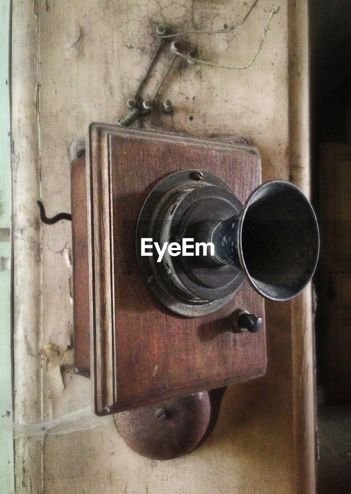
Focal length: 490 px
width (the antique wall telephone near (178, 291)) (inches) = 7
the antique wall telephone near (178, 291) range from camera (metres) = 0.40
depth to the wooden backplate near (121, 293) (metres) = 0.39
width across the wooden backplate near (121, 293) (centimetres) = 14
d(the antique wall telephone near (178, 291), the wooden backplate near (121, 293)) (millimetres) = 46
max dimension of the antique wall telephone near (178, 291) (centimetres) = 26
